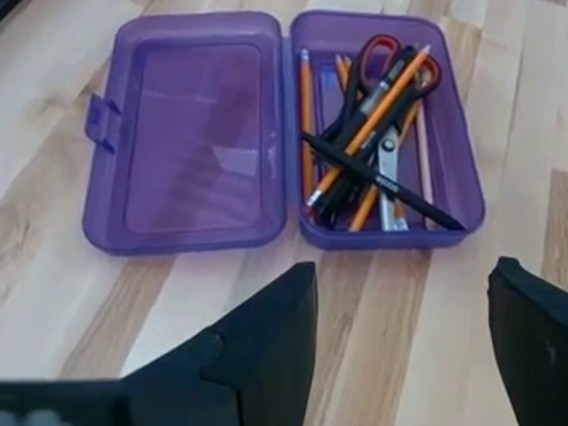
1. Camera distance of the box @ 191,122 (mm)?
I'd estimate 422 millimetres.
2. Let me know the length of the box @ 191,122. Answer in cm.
around 29 centimetres
